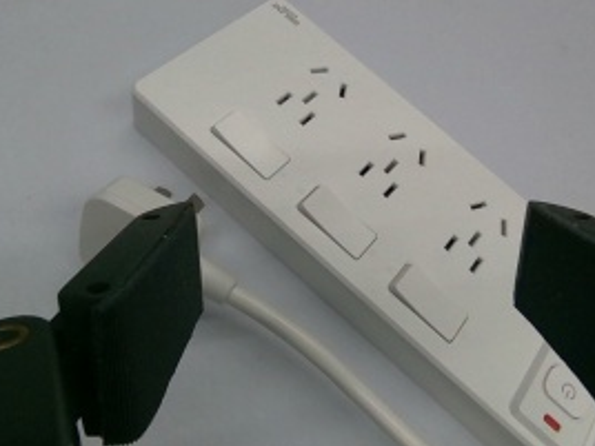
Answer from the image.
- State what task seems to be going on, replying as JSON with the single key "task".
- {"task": "manipulating a power strip or its plug with a gripper"}
- What distance separates the plug @ (120, 207) from the camera?
- About 0.150 metres.
- Depth reading at the surface at (96, 151)?
- 0.197 metres or so.
- depth from camera for the surface at (280, 347)
- That's 0.179 metres.
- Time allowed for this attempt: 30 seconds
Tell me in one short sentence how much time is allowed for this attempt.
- The time allowed for this attempt is 30 seconds.
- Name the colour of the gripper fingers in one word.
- Black
- The surface at (101, 400) or the surface at (185, 21), farther from camera?
- Looks like the surface at (185, 21).
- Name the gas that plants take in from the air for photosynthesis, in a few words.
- Carbon dioxide
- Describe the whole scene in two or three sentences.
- A white power strip with several outlets and rocker switches lies diagonally on a plain, pale surface. A white plug with its cord rests beside it. Dark gripper fingers reach in from the left and right edges of the view.
